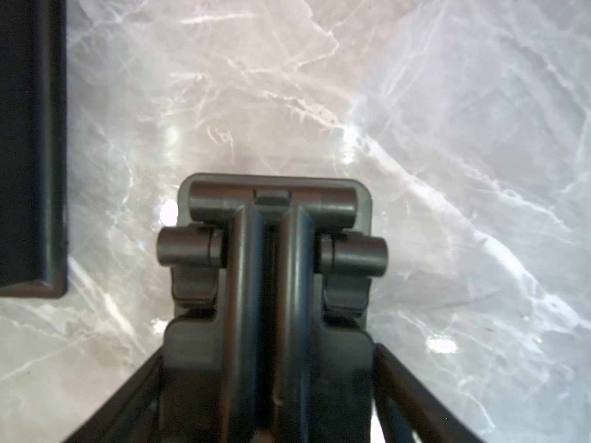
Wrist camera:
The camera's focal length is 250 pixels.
Prompt: Measure the point at (267, 157) to the point at (110, 161), straight line. (in centimeters) Digits only.
Response: 6.2

Prompt: Report the depth value at the point at (13, 417). (in centimeters) Digits only.
Response: 9.4

Prompt: What depth does the camera see the point at (79, 137) at? (in centimeters) Digits only.
Response: 9.0

Prompt: depth from camera for the point at (267, 157)
(in centimeters) Digits only.
Response: 9.5

Prompt: Say how far the point at (13, 417) is from the point at (432, 61). (in centimeters) Digits only.
Response: 21.5

Prompt: Between the point at (79, 137) and the point at (161, 158), what's the distance? (in centimeters) Digits only.
Response: 3.4

Prompt: I want to know how far the point at (81, 95) is from the camera. (in centimeters) Digits only.
Response: 8.9

